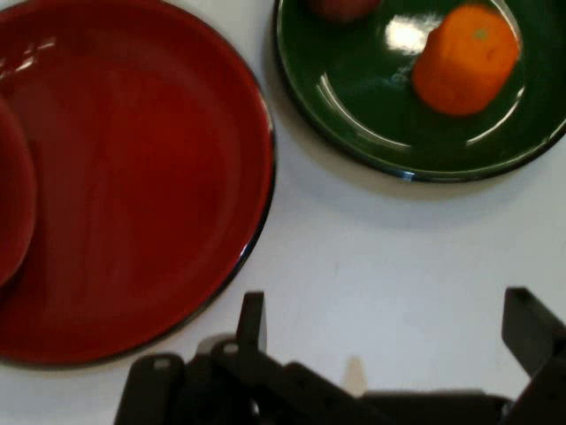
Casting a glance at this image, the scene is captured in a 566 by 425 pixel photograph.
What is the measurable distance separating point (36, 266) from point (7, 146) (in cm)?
7.7

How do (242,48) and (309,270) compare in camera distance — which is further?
(242,48)

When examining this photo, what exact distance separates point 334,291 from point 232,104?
0.478 ft

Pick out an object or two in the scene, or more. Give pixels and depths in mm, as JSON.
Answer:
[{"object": "orange fruit", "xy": [464, 57], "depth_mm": 349}, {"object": "green plate", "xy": [354, 96], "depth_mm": 390}, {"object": "red plate", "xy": [132, 195], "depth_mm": 360}]

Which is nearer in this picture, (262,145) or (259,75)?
(262,145)

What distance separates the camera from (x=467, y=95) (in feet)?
1.191

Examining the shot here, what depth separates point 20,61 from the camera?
0.379 metres

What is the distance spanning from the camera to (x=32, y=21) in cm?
37.1

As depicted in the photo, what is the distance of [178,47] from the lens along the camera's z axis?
0.380 metres

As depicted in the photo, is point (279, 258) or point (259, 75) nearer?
point (279, 258)

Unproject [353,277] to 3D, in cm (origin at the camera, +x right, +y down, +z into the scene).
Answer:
(4.6, 4.3, 35.1)

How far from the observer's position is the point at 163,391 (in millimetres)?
110

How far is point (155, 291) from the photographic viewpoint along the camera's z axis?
334 millimetres

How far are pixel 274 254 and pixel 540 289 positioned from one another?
17.5 centimetres

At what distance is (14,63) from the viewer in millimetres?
378

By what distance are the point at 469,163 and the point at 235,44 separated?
191 millimetres

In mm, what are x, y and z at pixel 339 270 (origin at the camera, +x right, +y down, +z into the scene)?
(37, 39, 353)

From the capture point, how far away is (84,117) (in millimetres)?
376
